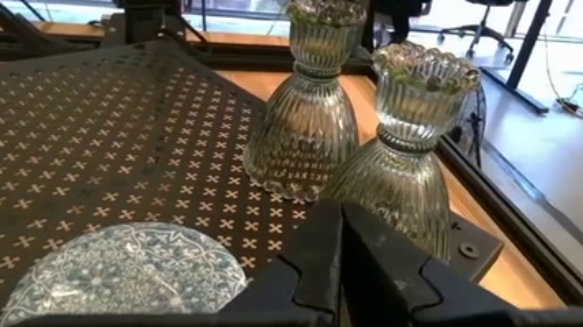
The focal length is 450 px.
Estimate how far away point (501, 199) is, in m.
0.46
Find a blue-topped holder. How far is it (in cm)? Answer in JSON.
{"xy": [124, 284], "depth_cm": 11.8}
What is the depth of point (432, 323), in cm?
5.2
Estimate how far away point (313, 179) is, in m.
0.22
